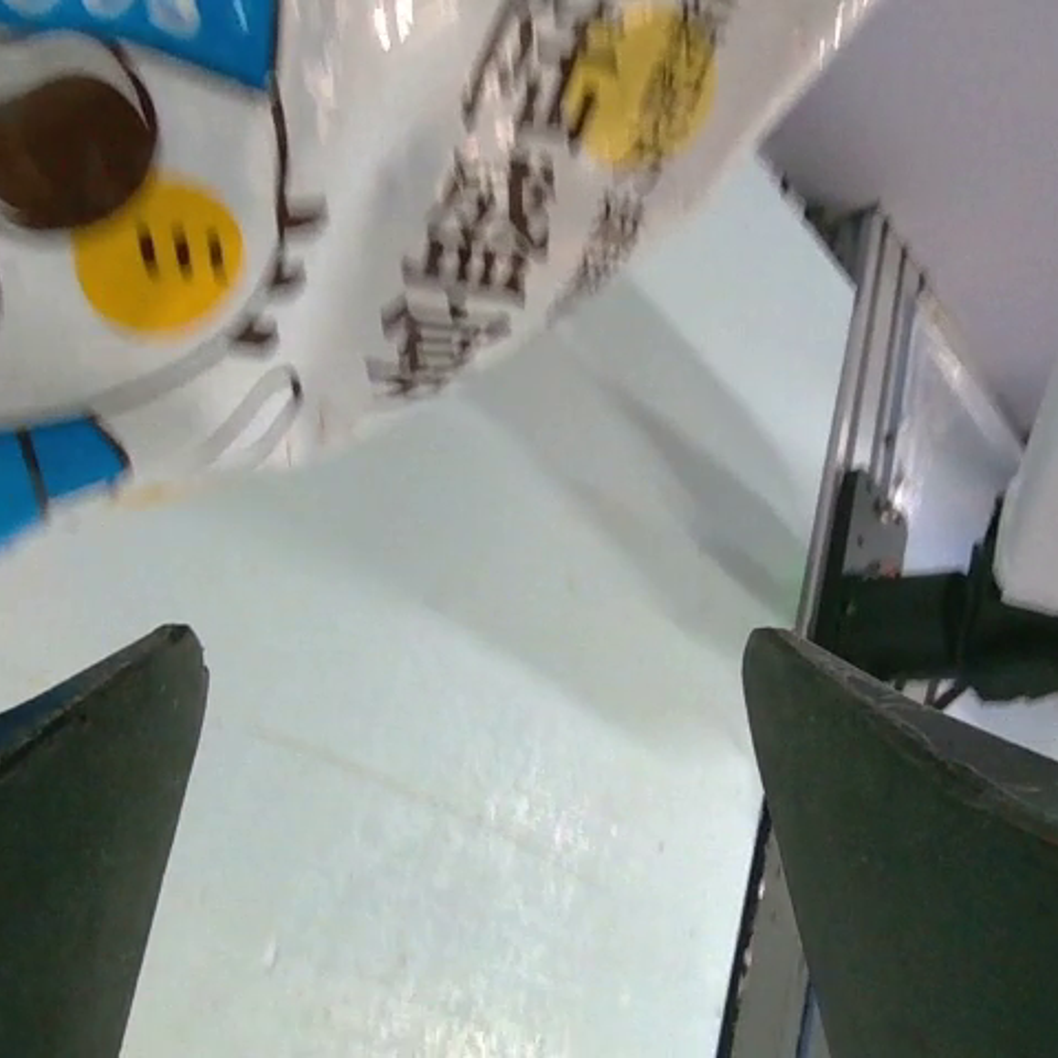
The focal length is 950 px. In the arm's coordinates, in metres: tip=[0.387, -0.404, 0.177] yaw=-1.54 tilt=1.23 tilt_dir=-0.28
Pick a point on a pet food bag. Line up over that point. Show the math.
Pet food bag: pixel (1, 258)
Spot straight below the gripper: (99, 691)
Offset right in the picture ~ -0.070 m
Offset up in the picture ~ 0.047 m
Picture right, in the arm's axes = (cos(yaw), sin(yaw)) = (cos(-1.54), sin(-1.54)) = (0.031, -1.000)
Picture up, in the arm's axes = (-sin(yaw), cos(yaw)) = (1.000, 0.031)
Move = offset right * picture right + offset up * picture up = -0.070 * (0.031, -1.000) + 0.047 * (1.000, 0.031) = (0.045, 0.071) m
Goal = tip + move = (0.387, -0.404) + (0.045, 0.071) = (0.432, -0.333) m
Length of the move = sqrt(0.045**2 + 0.071**2) = 0.084 m
Lined up before moving (within 0.02 m)? 0.084 >= 0.02, so no
